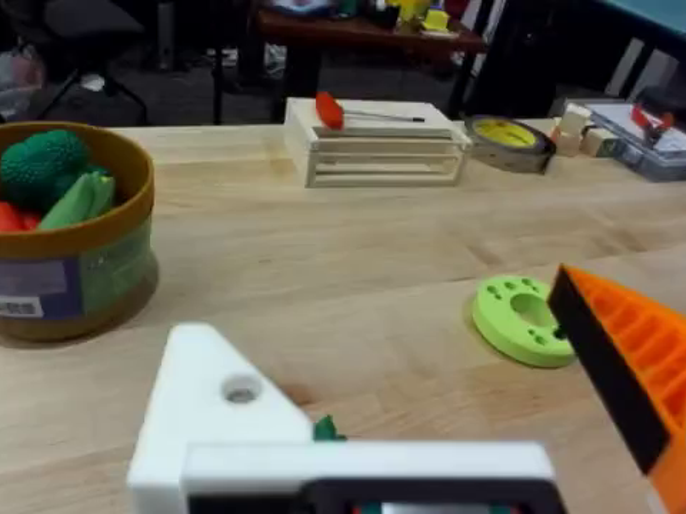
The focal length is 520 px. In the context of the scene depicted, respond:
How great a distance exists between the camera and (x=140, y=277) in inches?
14.23

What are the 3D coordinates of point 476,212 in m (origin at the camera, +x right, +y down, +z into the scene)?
(0.142, -0.048, 0.568)

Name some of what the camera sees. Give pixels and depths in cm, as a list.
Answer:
- bucket (29, 234): 26.7 cm
- bare white holder (222, 407): 14.8 cm
- green round disc (519, 317): 44.0 cm

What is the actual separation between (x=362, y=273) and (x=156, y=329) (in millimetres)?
178

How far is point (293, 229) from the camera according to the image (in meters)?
0.48

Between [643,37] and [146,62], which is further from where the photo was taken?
[146,62]

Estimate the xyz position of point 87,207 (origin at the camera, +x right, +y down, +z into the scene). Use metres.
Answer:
(-0.160, -0.031, 0.317)

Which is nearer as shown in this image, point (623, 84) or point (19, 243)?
point (19, 243)

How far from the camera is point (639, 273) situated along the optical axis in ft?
1.74

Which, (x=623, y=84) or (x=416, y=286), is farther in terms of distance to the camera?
(x=623, y=84)

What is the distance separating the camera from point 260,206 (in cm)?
50.5

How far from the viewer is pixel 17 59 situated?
235.2 cm

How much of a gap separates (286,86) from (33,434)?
4.915 ft

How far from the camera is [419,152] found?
590 millimetres

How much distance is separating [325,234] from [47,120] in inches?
91.92

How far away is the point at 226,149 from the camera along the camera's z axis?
0.58 meters

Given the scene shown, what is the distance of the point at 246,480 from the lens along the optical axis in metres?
0.12

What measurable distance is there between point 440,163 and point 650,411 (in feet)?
1.66
